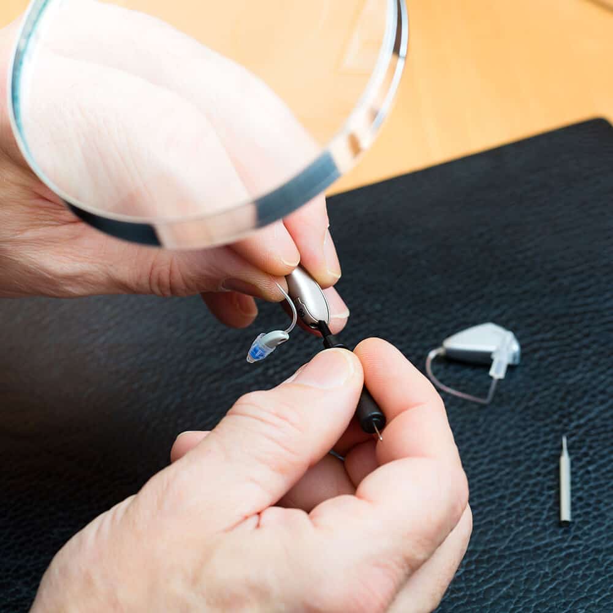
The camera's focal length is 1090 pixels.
length of the grey hearing aid shell located at (479, 344): 2.7 cm
the grey hearing aid shell located at (479, 344) width, estimated: 1.3 cm
the small screwdriver located at (366, 400) distance from lens: 31.8 cm
range the grey hearing aid shell located at (479, 344) to the clear tubing located at (450, 389): 1.9 cm
